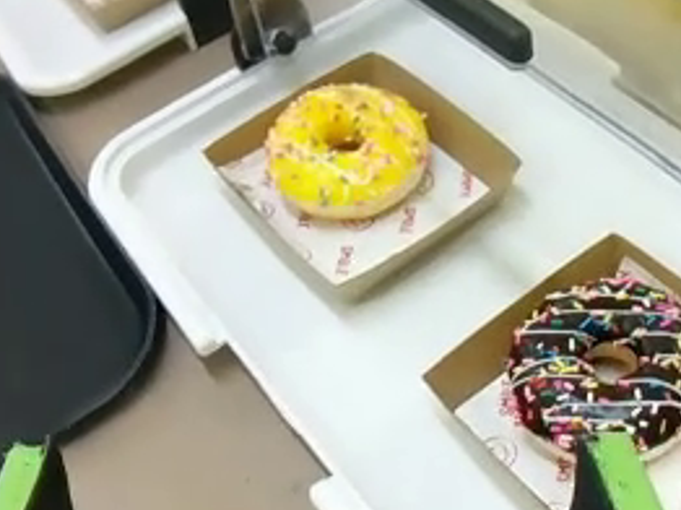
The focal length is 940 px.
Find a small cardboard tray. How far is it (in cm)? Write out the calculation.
Pixel: (346, 258)
Endpoints: (269, 238), (449, 102)
Apparent size = √((449 - 269)² + (238 - 102)²) = 226 px
Physical size ≈ 13.1 cm
Distance = focal length × physical size / apparent size = 940 × 13.1 / 226 = 54.5 cm
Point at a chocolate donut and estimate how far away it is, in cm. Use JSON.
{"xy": [630, 326], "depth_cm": 42.2}
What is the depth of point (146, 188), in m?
0.575
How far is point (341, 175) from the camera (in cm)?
51.8
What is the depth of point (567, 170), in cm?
53.9
